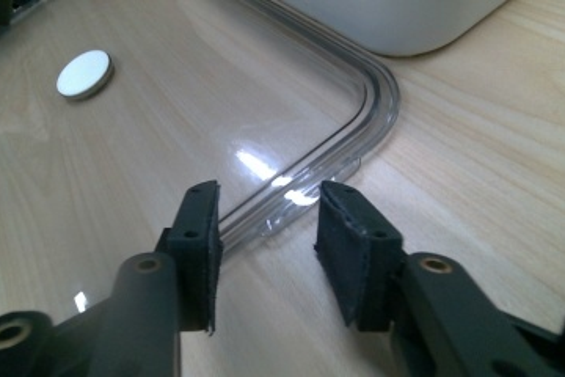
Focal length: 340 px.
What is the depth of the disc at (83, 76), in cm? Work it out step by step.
Physical size ≈ 3.5 cm
Opposite edges: (64, 96), (106, 54)
Size in the image = √((106 − 64)² + (96 − 54)²) = 59 px
Depth = focal length × physical size ÷ size in the image = 340 × 3.5 ÷ 59 = 20.2 cm
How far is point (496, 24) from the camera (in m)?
0.128
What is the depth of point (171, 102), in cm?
16.7
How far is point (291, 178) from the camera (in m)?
0.125
